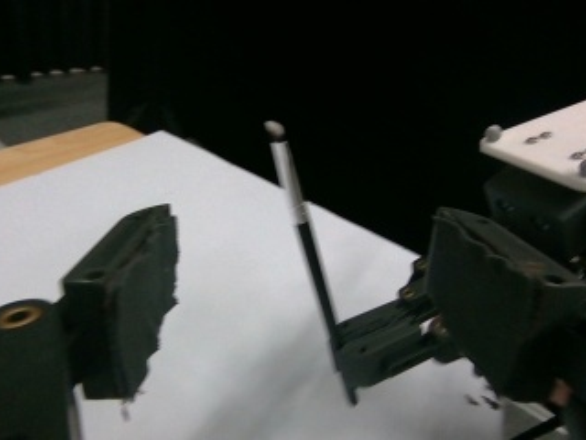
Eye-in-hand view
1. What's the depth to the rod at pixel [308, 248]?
about 149 mm
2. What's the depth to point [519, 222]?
about 188 mm
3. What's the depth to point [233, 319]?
about 329 mm
